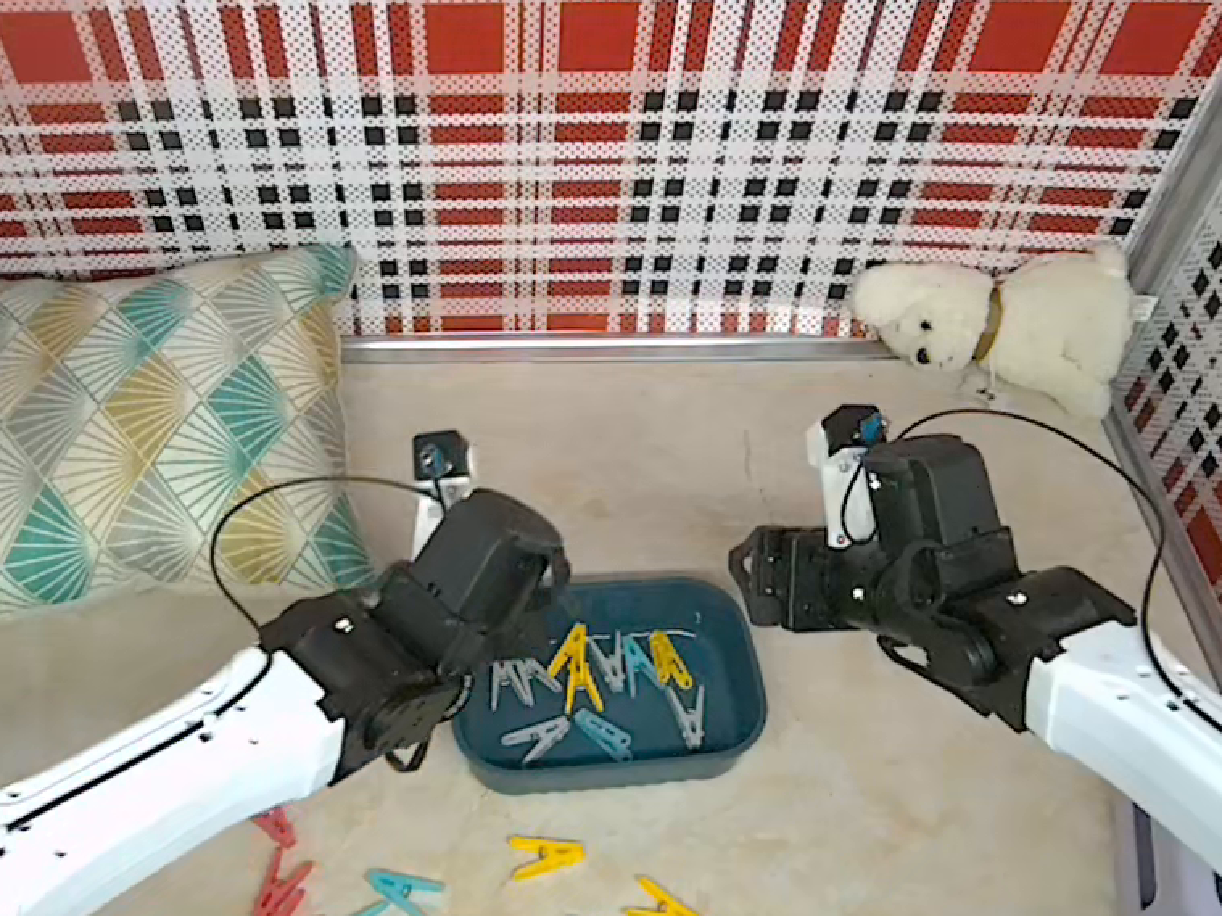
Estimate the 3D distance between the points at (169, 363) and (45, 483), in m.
0.145
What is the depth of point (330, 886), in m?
0.877
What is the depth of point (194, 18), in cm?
99.9
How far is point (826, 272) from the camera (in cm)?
124.5
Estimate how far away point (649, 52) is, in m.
1.034
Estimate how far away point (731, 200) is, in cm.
117.0
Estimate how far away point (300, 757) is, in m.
0.536
